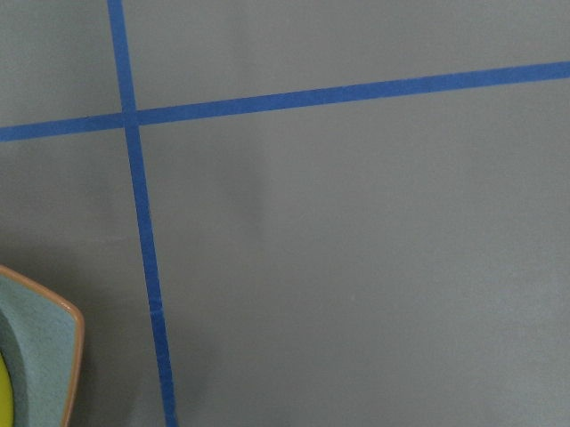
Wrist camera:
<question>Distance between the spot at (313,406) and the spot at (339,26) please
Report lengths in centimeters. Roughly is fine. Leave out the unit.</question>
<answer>26</answer>
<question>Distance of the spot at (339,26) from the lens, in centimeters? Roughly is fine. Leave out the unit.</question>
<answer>26</answer>
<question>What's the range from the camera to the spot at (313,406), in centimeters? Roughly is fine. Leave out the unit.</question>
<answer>30</answer>
